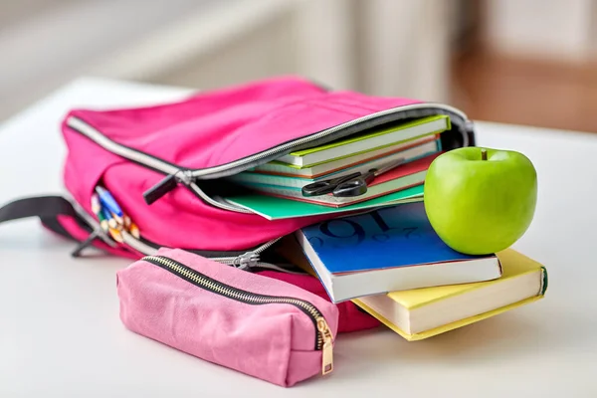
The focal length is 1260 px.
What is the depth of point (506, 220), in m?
0.948
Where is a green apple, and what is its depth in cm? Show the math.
Position in the image: (481, 198)
Opposite edges: (425, 207), (536, 189)
Apparent size = √((536 - 425)² + (207 - 189)²) = 112 px
Real size ≈ 8.5 cm
Depth = focal length · real size / apparent size = 1260 · 8.5 / 112 = 95.6 cm
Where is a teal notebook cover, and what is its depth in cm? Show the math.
Position in the image: (313, 209)
Opposite edges: (228, 201), (421, 199)
Apparent size = √((421 - 228)² + (201 - 199)²) = 193 px
Real size ≈ 15.9 cm
Depth = focal length · real size / apparent size = 1260 · 15.9 / 193 = 103.8 cm
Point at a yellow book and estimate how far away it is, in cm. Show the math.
Position in the image: (459, 300)
Opposite edges: (377, 318), (546, 277)
Apparent size = √((546 - 377)² + (318 - 277)²) = 174 px
Real size ≈ 13.4 cm
Depth = focal length · real size / apparent size = 1260 · 13.4 / 174 = 97.0 cm
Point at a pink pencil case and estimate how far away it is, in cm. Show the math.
Position in the image: (228, 316)
Opposite edges: (116, 279), (331, 348)
Apparent size = √((331 - 116)² + (348 - 279)²) = 226 px
Real size ≈ 17.5 cm
Depth = focal length · real size / apparent size = 1260 · 17.5 / 226 = 97.6 cm
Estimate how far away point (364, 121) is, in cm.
104.3
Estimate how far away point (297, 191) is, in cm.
105.3
